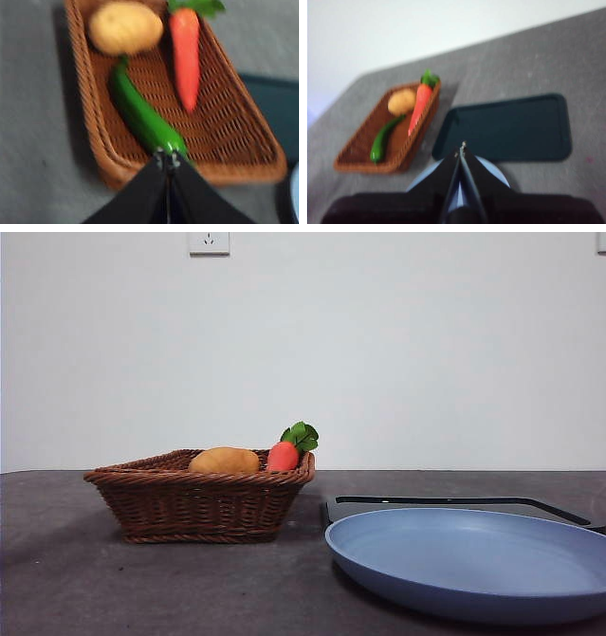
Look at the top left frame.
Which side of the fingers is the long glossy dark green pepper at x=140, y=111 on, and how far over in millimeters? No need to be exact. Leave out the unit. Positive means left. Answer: 27
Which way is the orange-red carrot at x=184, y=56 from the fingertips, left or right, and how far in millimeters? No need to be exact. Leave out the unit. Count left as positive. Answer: -19
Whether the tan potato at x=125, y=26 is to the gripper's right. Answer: No.
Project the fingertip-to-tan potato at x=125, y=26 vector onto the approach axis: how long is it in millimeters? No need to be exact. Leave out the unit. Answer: 335
